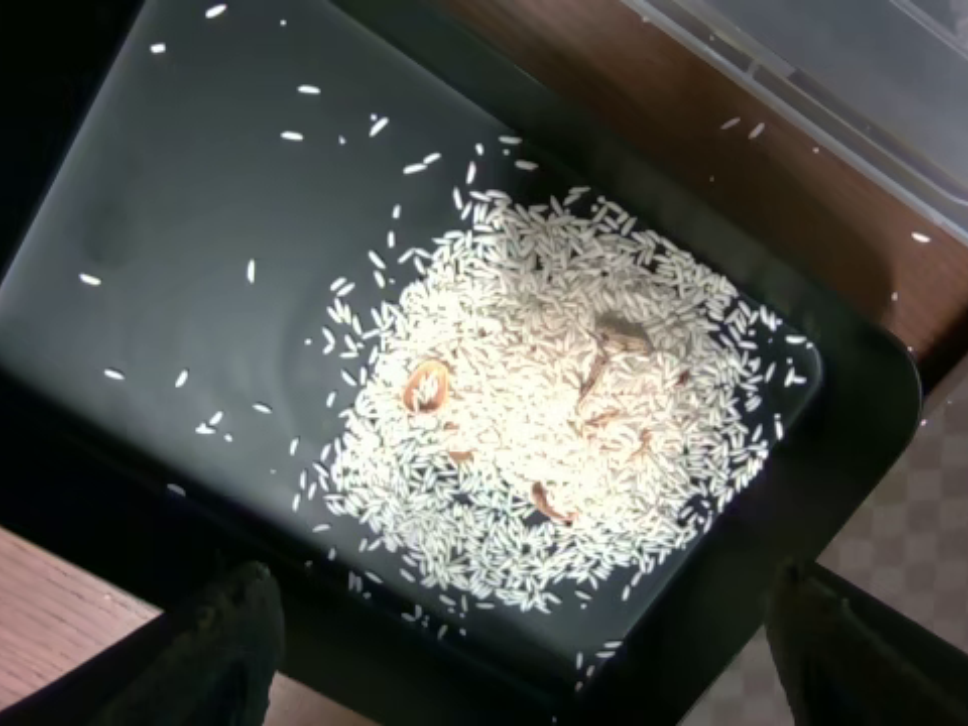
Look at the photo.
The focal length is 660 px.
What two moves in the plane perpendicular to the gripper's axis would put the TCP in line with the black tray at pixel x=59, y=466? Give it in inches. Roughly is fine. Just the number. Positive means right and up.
[-6, -2]

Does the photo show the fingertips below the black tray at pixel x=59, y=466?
yes

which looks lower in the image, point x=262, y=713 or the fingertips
point x=262, y=713

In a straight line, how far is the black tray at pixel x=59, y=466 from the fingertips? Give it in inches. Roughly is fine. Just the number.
8

